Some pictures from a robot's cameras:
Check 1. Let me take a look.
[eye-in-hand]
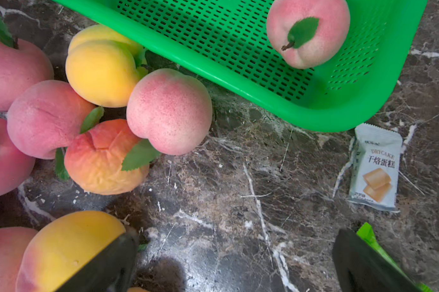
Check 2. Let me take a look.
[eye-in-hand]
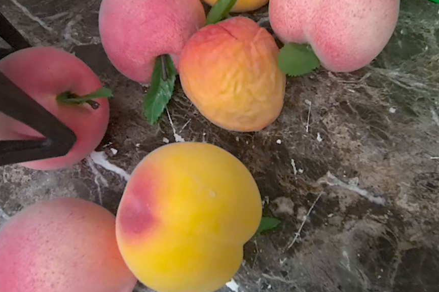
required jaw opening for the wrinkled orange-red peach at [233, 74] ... 6.2 centimetres
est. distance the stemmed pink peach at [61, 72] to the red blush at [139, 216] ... 10.7 centimetres
